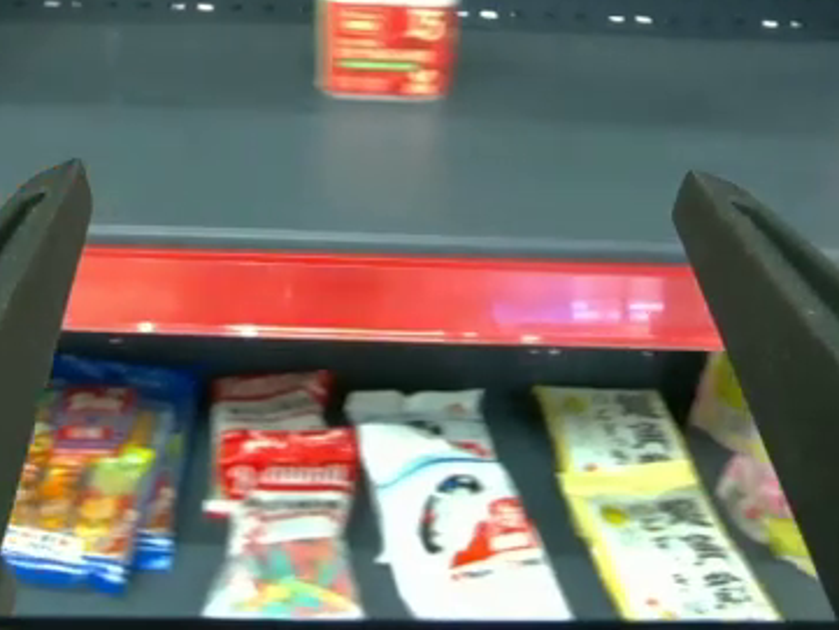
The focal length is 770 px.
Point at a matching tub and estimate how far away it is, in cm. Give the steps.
Position in the image: (386, 19)
Opposite edges: (317, 19), (456, 25)
Size in the image = √((456 - 317)² + (25 - 19)²) = 139 px
Physical size ≈ 8.6 cm
Distance from the camera = focal length · physical size / size in the image = 770 · 8.6 / 139 = 47.6 cm
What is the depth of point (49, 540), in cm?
63.7
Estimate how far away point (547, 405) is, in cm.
80.4
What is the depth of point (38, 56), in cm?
54.7
